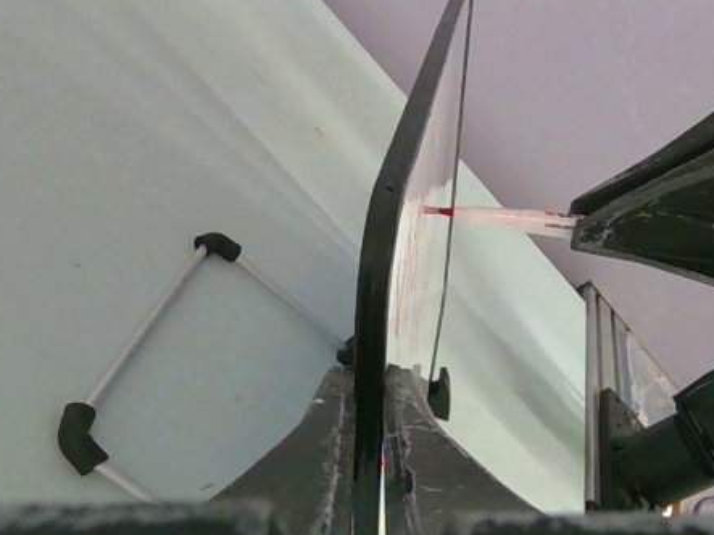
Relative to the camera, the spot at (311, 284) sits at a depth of 0.411 m.
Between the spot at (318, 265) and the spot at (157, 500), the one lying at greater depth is the spot at (318, 265).
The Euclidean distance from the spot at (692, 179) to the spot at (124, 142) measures 0.272 m.
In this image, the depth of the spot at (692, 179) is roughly 0.259 m.
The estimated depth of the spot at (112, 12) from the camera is 0.436 m.
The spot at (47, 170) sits 0.318 m from the camera.
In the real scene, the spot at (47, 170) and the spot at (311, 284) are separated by 0.156 m, point to point.
